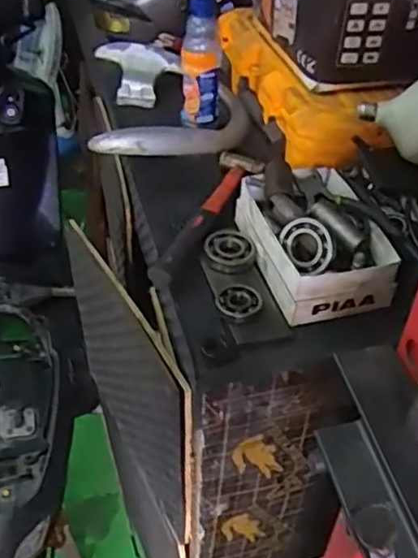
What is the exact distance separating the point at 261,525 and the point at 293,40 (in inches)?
30.16

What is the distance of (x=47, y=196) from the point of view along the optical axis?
185.5cm

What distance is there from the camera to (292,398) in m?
0.756

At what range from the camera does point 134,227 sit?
101.5cm

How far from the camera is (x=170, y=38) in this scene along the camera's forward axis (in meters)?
1.214

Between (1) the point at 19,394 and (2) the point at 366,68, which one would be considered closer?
(2) the point at 366,68

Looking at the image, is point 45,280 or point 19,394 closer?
point 19,394

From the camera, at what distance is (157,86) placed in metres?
1.199

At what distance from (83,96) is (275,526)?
2219 mm

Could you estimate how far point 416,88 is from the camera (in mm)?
828

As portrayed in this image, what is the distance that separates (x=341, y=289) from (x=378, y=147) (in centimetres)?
28.9

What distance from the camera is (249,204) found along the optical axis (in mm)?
840

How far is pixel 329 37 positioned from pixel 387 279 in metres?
0.391

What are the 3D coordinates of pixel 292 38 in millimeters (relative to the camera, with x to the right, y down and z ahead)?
(136, -390, 1004)

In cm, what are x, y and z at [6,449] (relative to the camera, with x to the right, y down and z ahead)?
(-34.3, 29.0, 108.3)

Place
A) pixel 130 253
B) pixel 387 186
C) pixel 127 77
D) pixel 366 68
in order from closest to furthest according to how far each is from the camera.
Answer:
1. pixel 387 186
2. pixel 366 68
3. pixel 130 253
4. pixel 127 77

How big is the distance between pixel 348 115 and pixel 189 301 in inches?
13.83

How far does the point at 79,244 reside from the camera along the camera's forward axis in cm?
95.2

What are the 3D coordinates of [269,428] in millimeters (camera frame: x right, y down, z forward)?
(77, 187, 784)

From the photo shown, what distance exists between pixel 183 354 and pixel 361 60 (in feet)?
1.706

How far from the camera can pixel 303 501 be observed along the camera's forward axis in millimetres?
948

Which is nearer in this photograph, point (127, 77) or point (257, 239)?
point (257, 239)

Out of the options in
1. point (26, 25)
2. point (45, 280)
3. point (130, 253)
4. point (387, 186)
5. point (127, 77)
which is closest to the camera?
point (387, 186)
